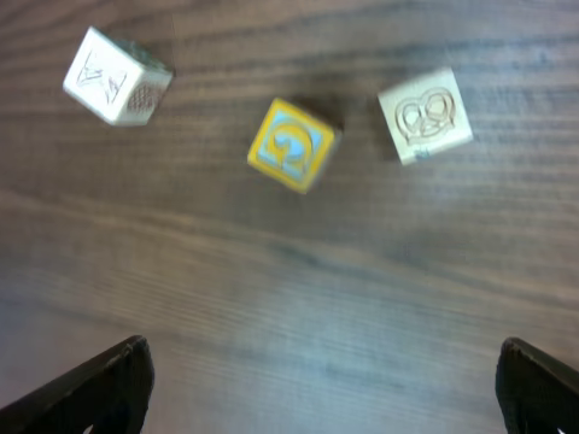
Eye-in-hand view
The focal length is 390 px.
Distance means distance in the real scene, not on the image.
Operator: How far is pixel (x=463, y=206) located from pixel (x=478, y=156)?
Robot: About 2.5 centimetres.
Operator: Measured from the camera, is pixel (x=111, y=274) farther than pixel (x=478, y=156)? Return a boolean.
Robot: true
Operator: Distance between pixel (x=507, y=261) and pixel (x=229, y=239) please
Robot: About 14.4 centimetres, straight-line.
